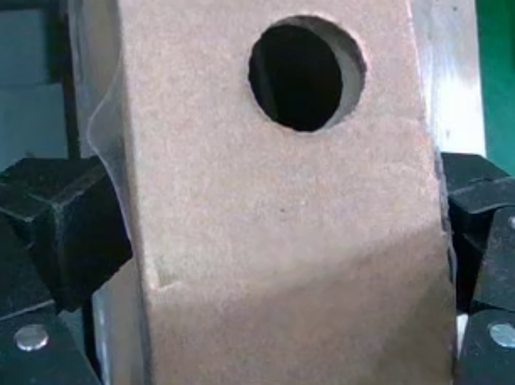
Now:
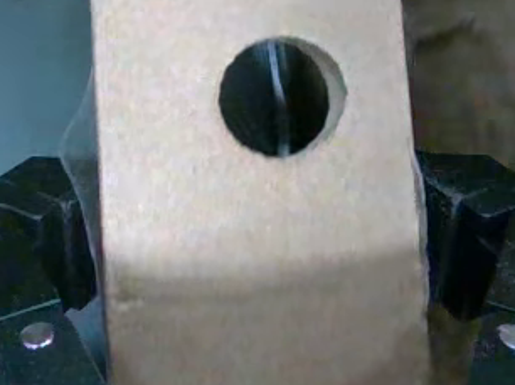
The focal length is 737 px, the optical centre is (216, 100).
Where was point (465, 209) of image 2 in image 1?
on the gripper
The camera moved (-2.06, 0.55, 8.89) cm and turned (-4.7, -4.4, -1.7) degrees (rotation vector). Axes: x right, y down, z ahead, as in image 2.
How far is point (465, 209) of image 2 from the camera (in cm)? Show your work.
In image 1: it moves with the camera, so can't triangulate
Depth ~ 11.9 cm
